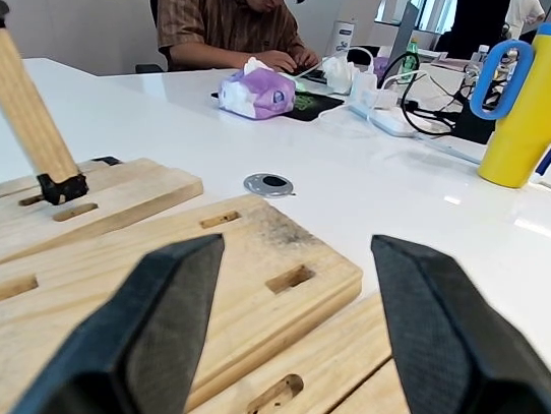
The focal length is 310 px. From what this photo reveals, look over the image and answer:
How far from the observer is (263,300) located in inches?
7.14

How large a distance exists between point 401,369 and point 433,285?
0.03 meters

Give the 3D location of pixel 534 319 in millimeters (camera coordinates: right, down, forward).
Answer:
(199, 87, 223)

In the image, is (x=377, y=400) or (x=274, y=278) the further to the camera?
(x=274, y=278)

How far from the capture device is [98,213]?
0.25 metres

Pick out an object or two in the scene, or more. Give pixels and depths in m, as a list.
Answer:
- tilted wooden crossbar (21, 105): 0.218 m

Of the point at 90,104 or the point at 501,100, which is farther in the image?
the point at 90,104

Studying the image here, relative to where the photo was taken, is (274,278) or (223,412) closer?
(223,412)

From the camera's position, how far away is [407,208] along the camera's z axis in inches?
14.21

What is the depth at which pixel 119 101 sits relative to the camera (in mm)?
586

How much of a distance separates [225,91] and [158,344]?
2.001ft

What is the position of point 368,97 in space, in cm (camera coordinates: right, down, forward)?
(20.0, -23.4, 67.6)

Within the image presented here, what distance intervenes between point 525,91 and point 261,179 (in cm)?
36.7

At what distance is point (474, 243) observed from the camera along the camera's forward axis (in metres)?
0.31

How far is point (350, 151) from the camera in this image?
0.51 m

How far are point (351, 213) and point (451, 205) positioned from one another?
5.58 inches

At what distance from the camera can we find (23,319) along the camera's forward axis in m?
0.16

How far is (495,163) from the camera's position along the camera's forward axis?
1.491 feet
